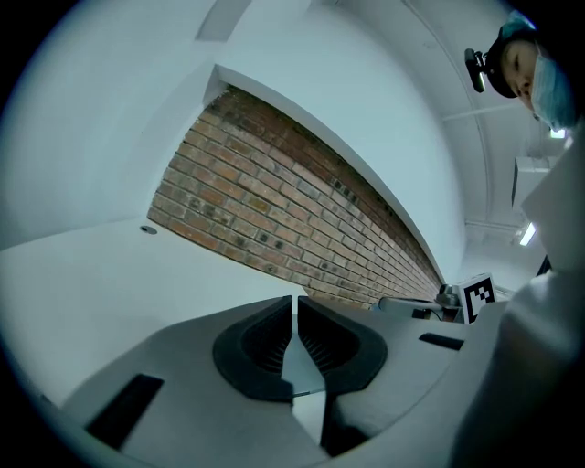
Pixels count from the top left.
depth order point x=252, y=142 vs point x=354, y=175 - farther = Point x=354, y=175
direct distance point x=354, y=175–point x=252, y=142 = 22in
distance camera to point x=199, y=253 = 18in
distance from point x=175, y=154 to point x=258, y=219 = 18in
